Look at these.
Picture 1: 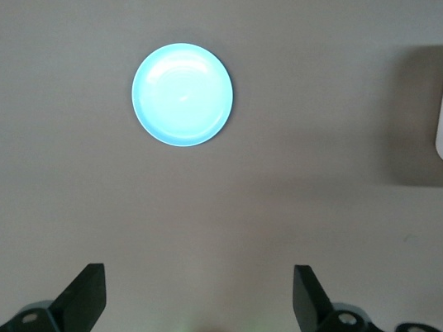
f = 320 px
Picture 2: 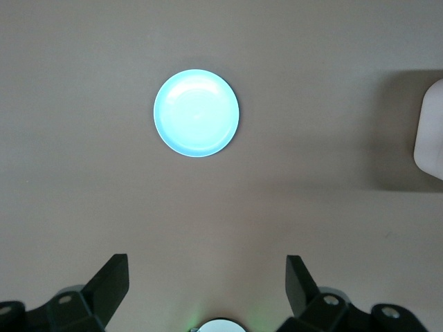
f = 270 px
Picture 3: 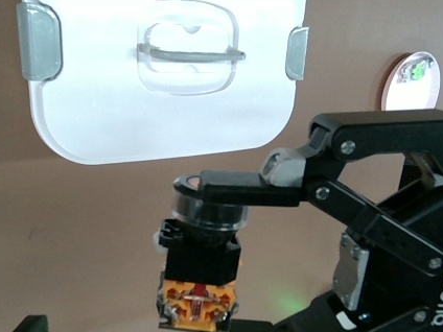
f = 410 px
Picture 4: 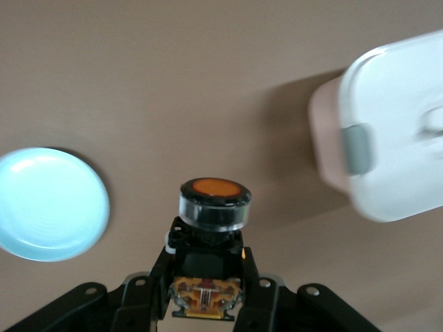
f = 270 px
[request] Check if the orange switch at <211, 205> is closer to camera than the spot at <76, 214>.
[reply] yes
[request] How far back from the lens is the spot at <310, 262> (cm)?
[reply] About 53cm from the camera.
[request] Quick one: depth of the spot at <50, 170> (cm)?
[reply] Estimated at 42cm.
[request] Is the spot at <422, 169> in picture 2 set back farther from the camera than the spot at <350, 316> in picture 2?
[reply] yes
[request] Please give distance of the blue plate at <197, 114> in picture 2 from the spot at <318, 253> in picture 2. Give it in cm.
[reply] Approximately 44cm.
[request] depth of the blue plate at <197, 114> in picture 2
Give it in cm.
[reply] Looks like 58cm.
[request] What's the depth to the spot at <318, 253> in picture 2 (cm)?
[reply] The depth is 64cm.
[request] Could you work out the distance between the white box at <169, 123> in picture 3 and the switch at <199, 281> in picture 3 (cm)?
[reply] The distance is about 29cm.
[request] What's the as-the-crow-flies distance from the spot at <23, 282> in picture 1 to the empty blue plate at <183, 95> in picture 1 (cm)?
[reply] About 56cm.
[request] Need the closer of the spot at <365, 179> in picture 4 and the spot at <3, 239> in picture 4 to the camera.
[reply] The spot at <365, 179> in picture 4 sits closer.
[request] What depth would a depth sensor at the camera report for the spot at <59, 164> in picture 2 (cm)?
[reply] Estimated at 64cm.
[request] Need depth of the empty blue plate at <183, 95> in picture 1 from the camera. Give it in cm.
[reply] Estimated at 59cm.
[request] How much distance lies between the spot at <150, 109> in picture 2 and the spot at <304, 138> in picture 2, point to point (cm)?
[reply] They're about 35cm apart.
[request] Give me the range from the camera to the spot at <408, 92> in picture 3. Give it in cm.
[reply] About 89cm from the camera.
